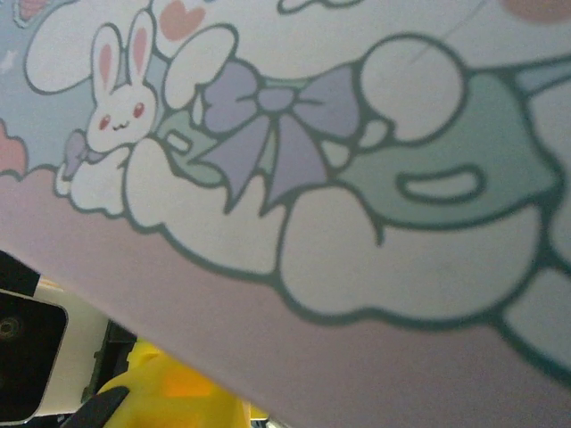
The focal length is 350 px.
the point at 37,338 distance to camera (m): 0.134
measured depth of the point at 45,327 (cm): 13.6
